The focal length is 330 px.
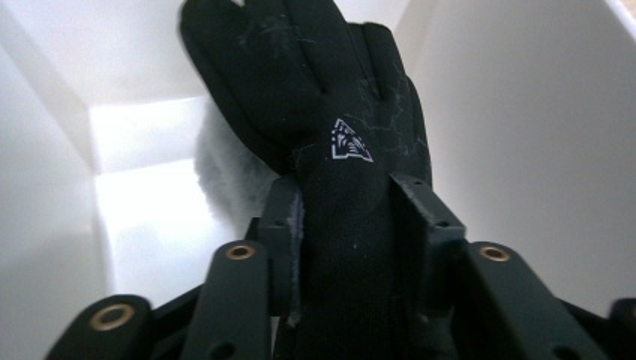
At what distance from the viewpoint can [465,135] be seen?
0.205 m

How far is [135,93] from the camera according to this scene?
21.3 centimetres

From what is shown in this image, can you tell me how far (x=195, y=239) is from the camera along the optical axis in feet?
0.644

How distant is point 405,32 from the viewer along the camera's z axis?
0.723 feet

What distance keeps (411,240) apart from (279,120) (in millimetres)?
56

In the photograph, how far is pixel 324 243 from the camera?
0.086 m

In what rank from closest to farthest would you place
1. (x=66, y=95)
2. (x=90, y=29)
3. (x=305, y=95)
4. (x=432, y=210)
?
(x=432, y=210) → (x=305, y=95) → (x=90, y=29) → (x=66, y=95)

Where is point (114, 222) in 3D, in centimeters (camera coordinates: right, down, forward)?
(-12.1, 2.5, 19.2)

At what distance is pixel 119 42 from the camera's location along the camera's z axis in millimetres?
180

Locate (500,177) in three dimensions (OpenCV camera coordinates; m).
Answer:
(0.106, -0.002, 0.189)

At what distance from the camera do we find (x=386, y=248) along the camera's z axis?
0.281 ft

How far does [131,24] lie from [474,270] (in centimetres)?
19.8

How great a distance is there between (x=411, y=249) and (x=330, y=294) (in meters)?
0.023

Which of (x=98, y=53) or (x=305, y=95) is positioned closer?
(x=305, y=95)

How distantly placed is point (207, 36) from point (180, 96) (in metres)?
0.129

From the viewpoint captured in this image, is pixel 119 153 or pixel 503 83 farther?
pixel 119 153

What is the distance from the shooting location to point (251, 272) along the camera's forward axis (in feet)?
0.210

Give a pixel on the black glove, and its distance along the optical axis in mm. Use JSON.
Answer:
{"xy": [315, 128], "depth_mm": 103}
